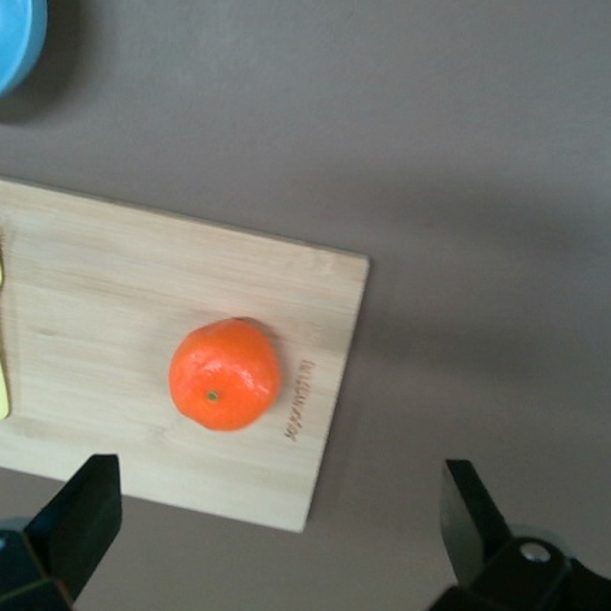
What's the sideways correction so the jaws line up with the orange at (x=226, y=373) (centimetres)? 4.8 cm left, approximately.
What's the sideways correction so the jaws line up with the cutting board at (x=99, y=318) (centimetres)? 14.9 cm left, approximately.
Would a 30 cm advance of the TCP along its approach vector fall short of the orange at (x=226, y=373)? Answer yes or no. no
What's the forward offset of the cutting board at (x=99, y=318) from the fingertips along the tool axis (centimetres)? 23.8 cm forward.
